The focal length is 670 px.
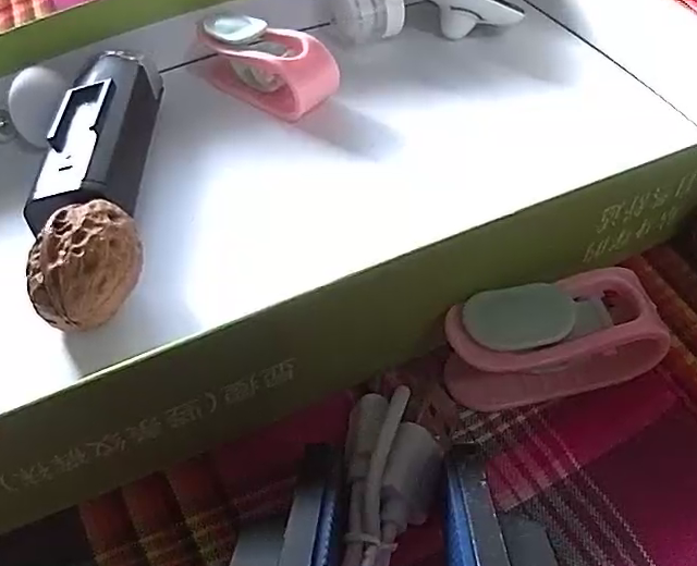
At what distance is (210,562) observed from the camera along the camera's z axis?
117 mm

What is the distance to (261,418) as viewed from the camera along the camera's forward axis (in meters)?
0.128

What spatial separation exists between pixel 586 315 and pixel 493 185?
0.058 m

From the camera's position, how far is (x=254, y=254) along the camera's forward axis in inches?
6.41

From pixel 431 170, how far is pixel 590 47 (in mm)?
98

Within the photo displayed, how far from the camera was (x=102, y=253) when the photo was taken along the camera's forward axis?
0.136 m

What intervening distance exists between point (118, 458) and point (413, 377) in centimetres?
6.1

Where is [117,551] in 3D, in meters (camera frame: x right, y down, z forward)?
(-0.046, 0.052, 0.118)

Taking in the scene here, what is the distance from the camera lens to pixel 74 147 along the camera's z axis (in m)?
0.162

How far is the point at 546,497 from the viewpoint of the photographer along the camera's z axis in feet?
0.403

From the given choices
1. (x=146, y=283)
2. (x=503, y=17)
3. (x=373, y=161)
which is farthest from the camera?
(x=503, y=17)

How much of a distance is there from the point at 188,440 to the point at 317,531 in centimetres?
3.9

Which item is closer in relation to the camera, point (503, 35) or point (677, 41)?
point (677, 41)

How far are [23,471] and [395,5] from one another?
0.586 ft

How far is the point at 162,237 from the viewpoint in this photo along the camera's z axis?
16.8 cm

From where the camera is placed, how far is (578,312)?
13.1 cm

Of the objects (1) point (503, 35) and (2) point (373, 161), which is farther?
(1) point (503, 35)

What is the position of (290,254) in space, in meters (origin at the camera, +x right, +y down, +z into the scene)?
(-0.014, -0.007, 0.163)

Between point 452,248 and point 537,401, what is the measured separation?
41mm

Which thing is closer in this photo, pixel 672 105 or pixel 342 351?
pixel 342 351

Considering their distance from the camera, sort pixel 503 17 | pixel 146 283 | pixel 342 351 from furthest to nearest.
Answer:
pixel 503 17, pixel 146 283, pixel 342 351

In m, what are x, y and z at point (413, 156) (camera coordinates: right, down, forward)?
(0.018, -0.036, 0.186)

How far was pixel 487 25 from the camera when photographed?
23.5 centimetres
